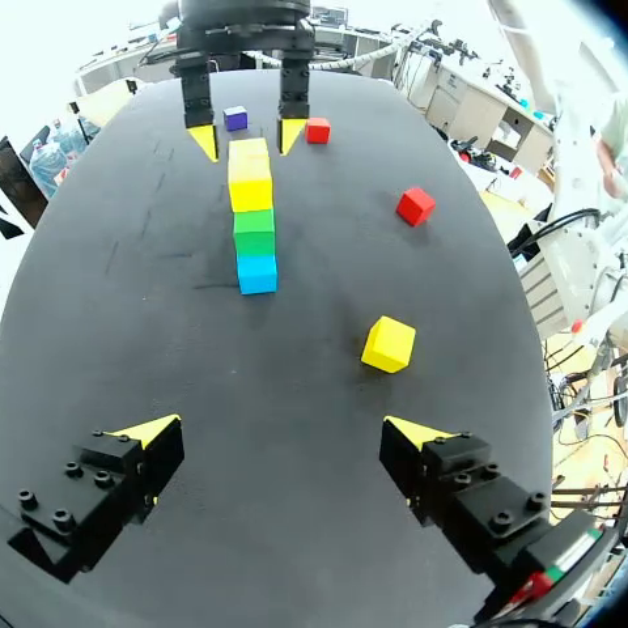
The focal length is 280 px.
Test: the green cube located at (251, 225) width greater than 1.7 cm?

Yes

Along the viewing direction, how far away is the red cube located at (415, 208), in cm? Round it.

26 cm

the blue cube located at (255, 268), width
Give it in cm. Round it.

3 cm

